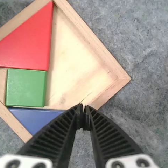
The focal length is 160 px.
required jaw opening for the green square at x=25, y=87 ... 0.04 m
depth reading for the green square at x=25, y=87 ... 0.16 m
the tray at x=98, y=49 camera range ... 0.17 m
